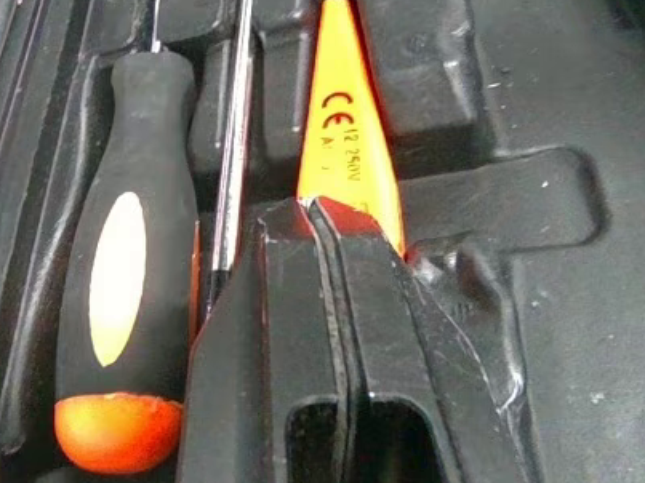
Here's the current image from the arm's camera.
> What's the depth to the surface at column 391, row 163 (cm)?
That's 10.2 centimetres.
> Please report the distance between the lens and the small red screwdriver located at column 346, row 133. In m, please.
It's about 0.103 metres away.
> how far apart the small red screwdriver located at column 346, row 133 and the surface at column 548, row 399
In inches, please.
Close to 1.9 inches.
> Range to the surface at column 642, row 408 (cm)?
Depth: 9.4 centimetres.
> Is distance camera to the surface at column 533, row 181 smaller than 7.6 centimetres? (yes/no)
no
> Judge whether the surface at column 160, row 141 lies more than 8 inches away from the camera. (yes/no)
no
